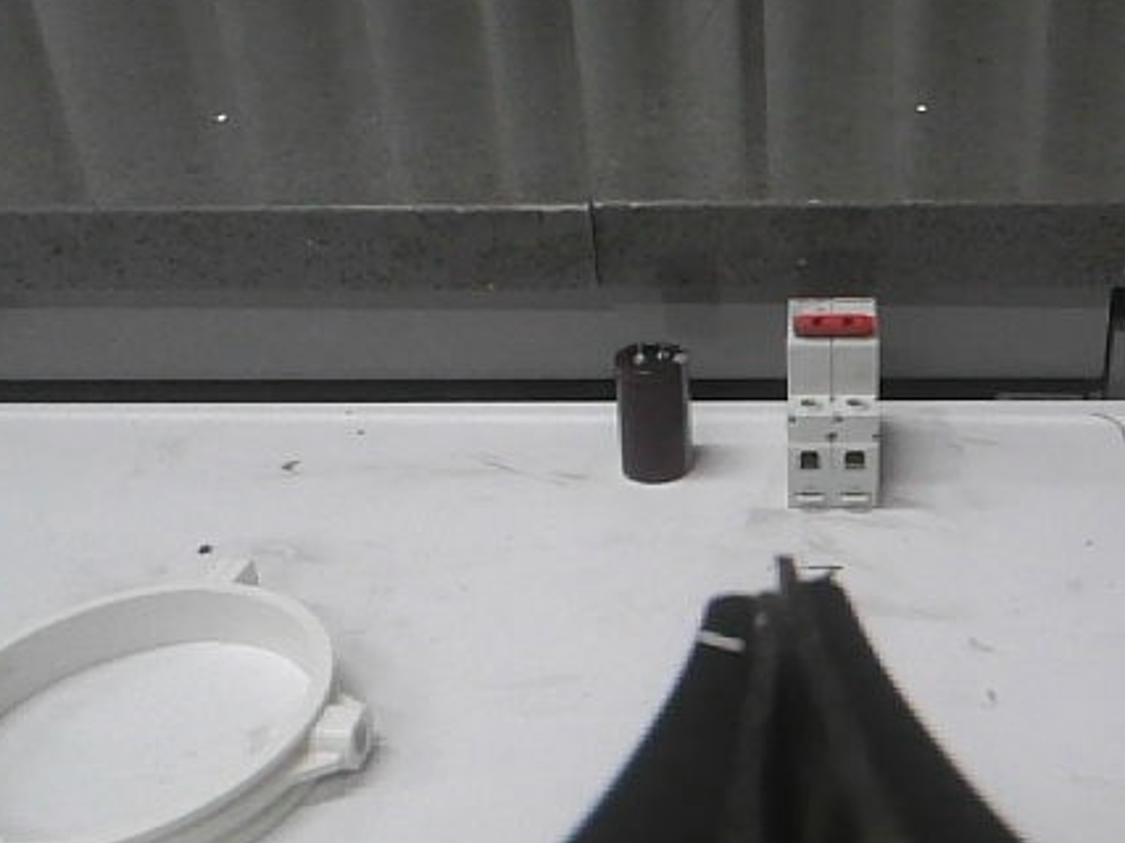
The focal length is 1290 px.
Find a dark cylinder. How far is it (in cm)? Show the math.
Pixel: (654, 417)
Edge pixels: (650, 342), (657, 482)
Apparent size = √((657 − 650)² + (482 − 342)²) = 140 px
Actual size ≈ 5.7 cm
Depth = focal length × actual size / apparent size = 1290 × 5.7 / 140 = 52.5 cm
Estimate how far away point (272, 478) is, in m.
0.54
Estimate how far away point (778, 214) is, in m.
0.56
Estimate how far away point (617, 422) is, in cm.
52.7
